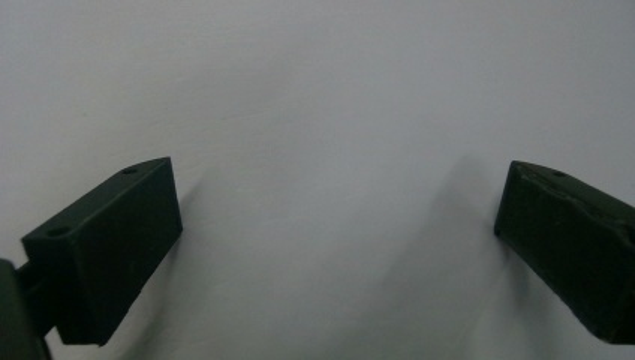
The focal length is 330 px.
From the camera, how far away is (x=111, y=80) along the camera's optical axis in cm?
11.7

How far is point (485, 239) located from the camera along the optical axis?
3.92 inches

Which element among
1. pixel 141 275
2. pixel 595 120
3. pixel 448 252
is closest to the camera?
pixel 141 275

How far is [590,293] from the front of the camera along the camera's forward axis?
0.062 meters

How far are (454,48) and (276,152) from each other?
83mm

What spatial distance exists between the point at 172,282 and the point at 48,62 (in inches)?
3.83

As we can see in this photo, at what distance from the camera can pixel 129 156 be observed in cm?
10.6

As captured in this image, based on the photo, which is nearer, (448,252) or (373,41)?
(448,252)

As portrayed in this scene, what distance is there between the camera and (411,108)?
4.60 inches

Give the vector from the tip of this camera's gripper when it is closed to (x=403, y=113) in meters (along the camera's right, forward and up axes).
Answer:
(0.021, 0.004, 0.026)

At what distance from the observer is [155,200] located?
7.6 centimetres

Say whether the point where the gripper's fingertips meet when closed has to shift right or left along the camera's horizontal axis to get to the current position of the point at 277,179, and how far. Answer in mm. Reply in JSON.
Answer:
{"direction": "left", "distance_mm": 23}

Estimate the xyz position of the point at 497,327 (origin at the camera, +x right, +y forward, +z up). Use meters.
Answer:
(0.050, 0.090, -0.041)

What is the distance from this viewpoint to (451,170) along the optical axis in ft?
0.354

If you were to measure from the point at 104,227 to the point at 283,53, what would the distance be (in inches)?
3.56

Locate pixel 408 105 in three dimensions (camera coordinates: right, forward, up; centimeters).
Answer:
(3.3, 11.7, 2.7)

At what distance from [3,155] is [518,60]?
0.187 metres

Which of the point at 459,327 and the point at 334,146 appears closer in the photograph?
the point at 459,327

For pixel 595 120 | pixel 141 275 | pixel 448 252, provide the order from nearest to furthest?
pixel 141 275 → pixel 448 252 → pixel 595 120

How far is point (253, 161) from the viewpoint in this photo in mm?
107

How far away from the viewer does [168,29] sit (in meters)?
0.127

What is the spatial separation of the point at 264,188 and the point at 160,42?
0.241 ft

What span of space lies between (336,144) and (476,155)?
4.8 centimetres

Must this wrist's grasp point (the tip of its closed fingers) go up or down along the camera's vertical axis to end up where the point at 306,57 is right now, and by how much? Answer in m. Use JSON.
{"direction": "up", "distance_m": 0.049}

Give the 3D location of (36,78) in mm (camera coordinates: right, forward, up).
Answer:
(-101, 116, 37)

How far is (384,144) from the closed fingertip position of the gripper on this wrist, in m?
0.019

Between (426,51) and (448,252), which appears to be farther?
(426,51)
